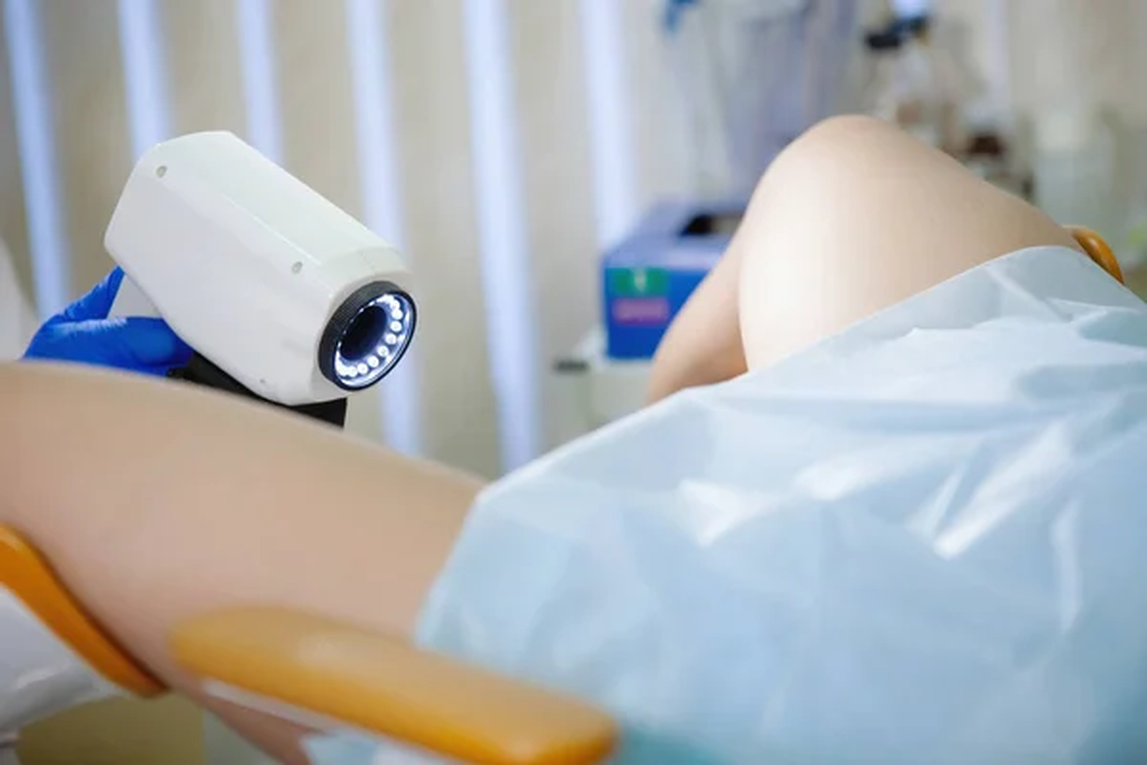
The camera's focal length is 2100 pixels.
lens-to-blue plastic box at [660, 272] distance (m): 2.07
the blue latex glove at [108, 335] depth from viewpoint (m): 1.44
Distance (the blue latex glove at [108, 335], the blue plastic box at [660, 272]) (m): 0.75
